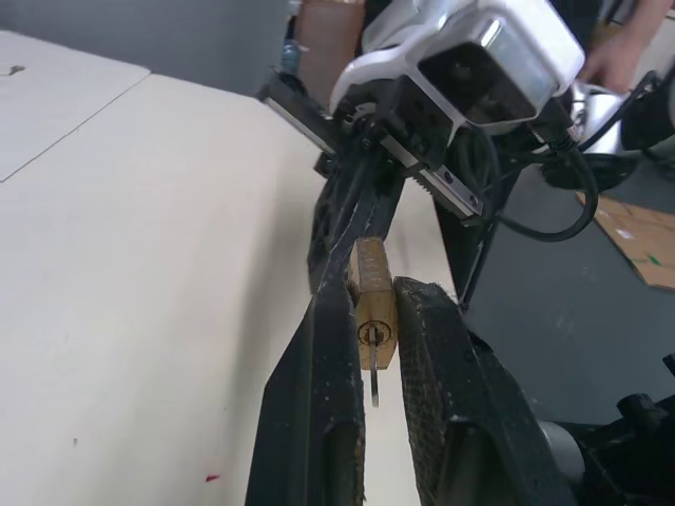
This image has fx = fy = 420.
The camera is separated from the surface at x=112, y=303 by 0.267 metres.
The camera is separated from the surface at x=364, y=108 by 0.182 metres.
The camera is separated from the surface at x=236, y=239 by 0.347 metres.
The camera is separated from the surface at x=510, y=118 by 0.145 metres.
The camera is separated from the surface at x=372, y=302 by 0.094 metres.
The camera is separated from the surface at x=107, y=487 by 0.192 metres.
